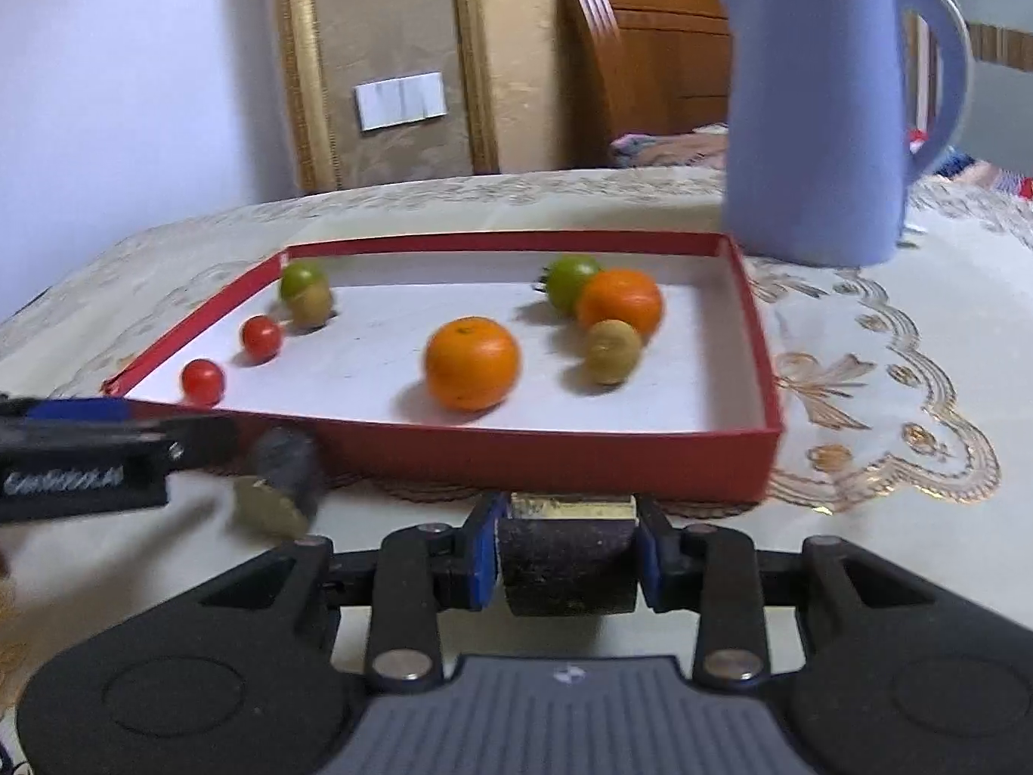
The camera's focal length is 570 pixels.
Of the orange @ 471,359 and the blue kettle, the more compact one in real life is the orange.
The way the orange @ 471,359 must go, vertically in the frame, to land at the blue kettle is up.
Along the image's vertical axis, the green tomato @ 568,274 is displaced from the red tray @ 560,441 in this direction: up.
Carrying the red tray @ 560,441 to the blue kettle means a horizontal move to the right in the frame.
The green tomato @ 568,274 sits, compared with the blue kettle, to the left in the photo.
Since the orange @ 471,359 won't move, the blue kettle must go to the left in the image to meet it.
